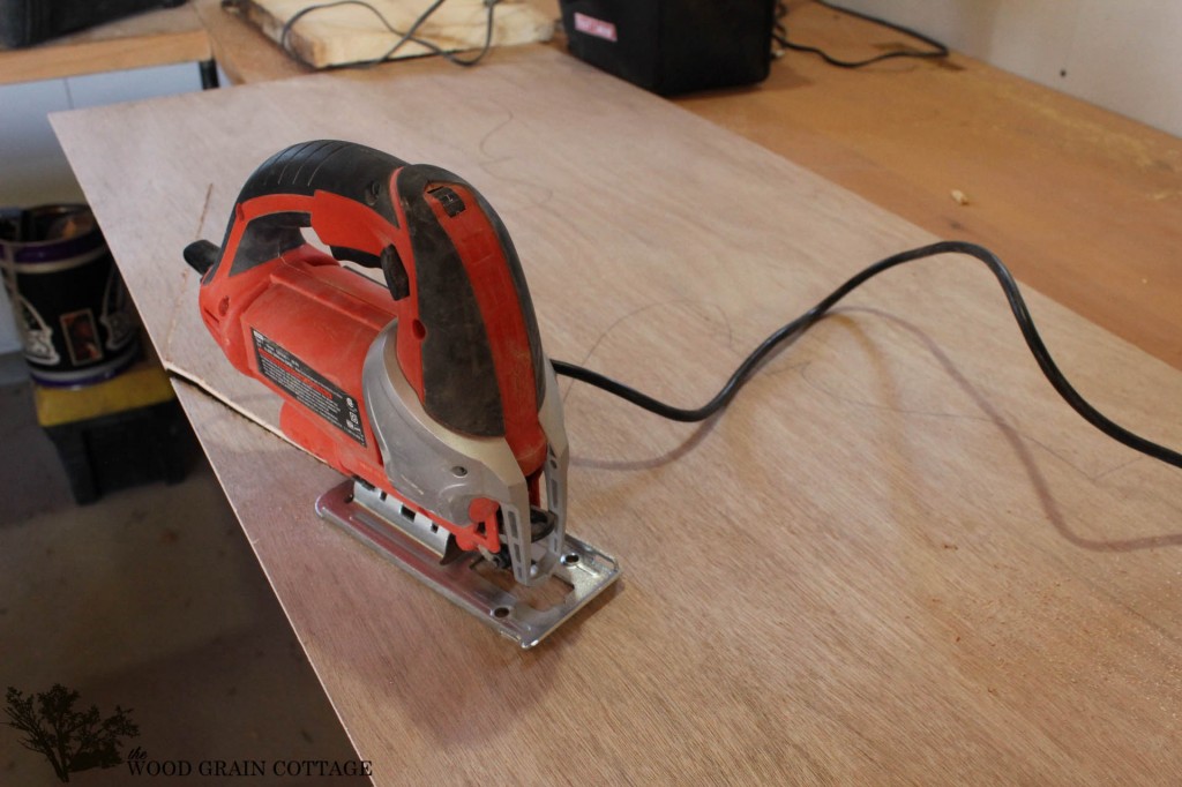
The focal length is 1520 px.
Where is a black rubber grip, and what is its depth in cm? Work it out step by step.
Pixel: (457, 310)
Edges: (429, 166), (484, 434)
Size in the image = √((484 - 429)² + (434 - 166)²) = 274 px
Physical size ≈ 10.2 cm
Distance from the camera = focal length × physical size / size in the image = 1520 × 10.2 / 274 = 56.6 cm
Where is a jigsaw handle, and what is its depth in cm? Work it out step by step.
Pixel: (416, 264)
Edges: (260, 169), (544, 385)
Size in the image = √((544 - 260)² + (385 - 169)²) = 357 px
Physical size ≈ 13.5 cm
Distance from the camera = focal length × physical size / size in the image = 1520 × 13.5 / 357 = 57.5 cm
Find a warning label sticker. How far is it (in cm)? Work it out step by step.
Pixel: (307, 387)
Edges: (251, 334), (364, 433)
Size in the image = √((364 - 251)² + (433 - 334)²) = 150 px
Physical size ≈ 6.3 cm
Distance from the camera = focal length × physical size / size in the image = 1520 × 6.3 / 150 = 63.8 cm
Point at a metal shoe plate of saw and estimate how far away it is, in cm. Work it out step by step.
Pixel: (464, 569)
Edges: (315, 507), (581, 606)
Size in the image = √((581 - 315)² + (606 - 507)²) = 284 px
Physical size ≈ 11.9 cm
Distance from the camera = focal length × physical size / size in the image = 1520 × 11.9 / 284 = 63.7 cm
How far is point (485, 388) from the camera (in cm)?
57.4
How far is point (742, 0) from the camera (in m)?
1.094
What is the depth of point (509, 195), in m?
0.941
